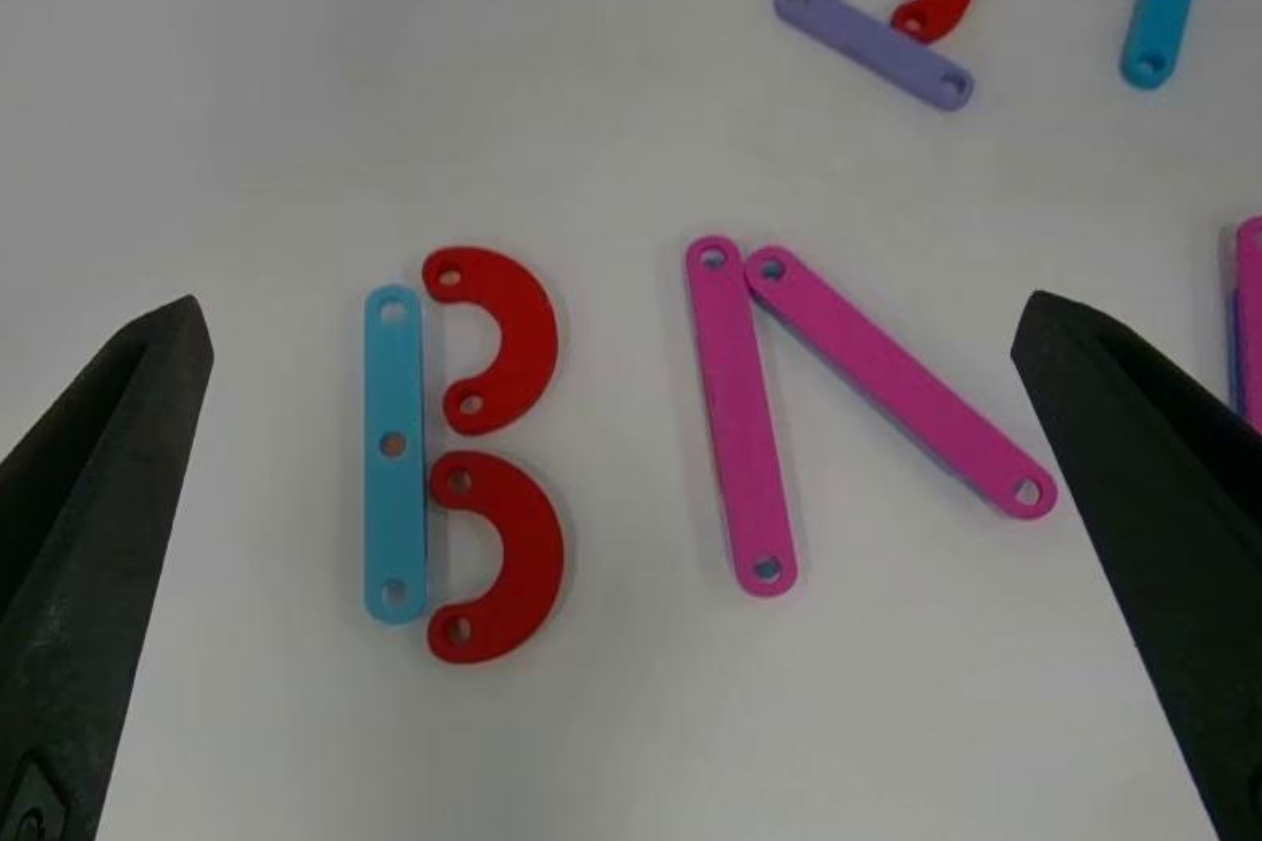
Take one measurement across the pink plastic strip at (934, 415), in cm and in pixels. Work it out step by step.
Actual size ≈ 13.2 cm
Endpoints: (751, 257), (1046, 511)
Size in pixels = sqrt((1046 - 751)^2 + (511 - 257)^2) = 389 px
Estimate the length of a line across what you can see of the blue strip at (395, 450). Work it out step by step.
Actual size ≈ 12.0 cm
Endpoints: (395, 284), (395, 623)
Size in pixels = 623 - 284 = 339 px
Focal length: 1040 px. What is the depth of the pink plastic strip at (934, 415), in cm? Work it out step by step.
Depth = focal length * actual size / size in pixels = 1040 * 13.2 / 389 = 35.3 cm
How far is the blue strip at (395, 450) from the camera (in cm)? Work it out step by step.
Depth = focal length * actual size / size in pixels = 1040 * 12.0 / 339 = 36.8 cm
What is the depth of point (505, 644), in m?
0.335
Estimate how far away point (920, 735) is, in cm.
32.7
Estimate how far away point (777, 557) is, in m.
0.339
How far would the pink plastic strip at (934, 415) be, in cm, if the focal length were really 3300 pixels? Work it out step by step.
Depth = focal length * actual size / size in pixels = 3300 * 13.2 / 389 = 112.0 cm
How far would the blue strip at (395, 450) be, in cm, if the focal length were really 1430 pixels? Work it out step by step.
Depth = focal length * actual size / size in pixels = 1430 * 12.0 / 339 = 50.6 cm
